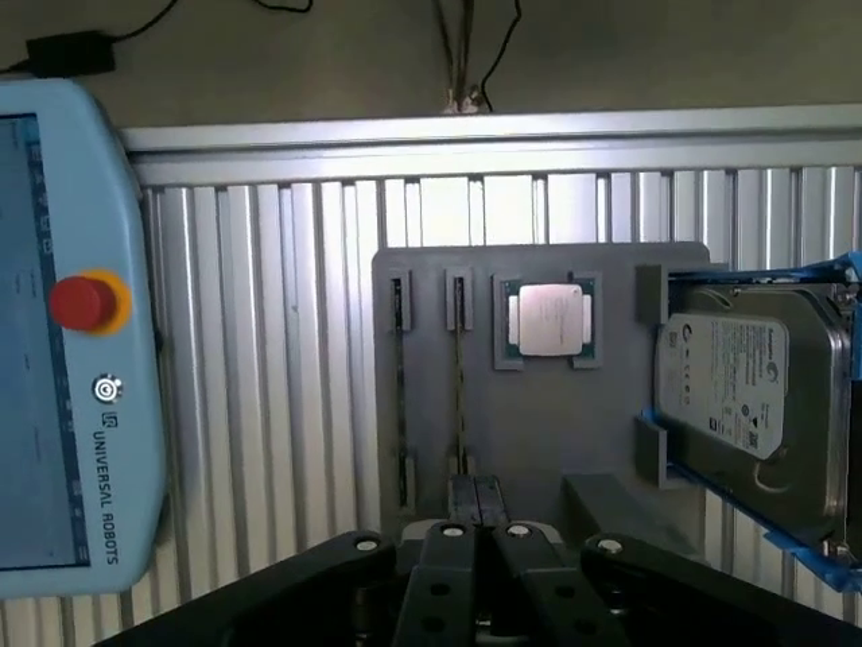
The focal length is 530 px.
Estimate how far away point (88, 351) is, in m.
0.298
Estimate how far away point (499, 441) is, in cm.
33.1
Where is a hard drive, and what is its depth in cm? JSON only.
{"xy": [752, 357], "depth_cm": 22.6}
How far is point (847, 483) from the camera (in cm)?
18.2
